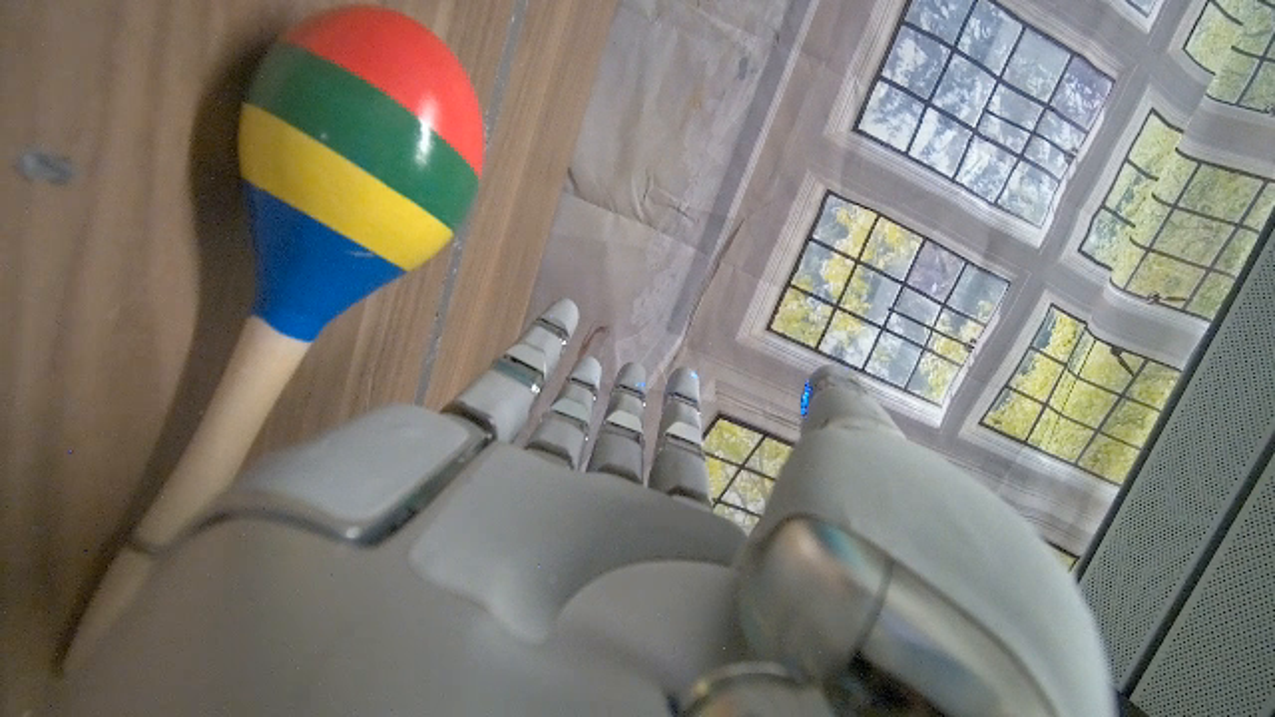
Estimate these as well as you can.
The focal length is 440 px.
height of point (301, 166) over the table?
2.9 centimeters.
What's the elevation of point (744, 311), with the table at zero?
25.3 centimeters.
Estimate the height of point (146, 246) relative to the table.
0.0 centimeters.
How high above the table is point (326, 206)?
3.5 centimeters.
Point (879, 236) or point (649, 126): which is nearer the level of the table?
Point (649, 126).
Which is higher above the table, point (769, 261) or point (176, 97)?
Point (769, 261).
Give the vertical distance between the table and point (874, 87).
30.1 centimeters.
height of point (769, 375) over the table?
31.3 centimeters.
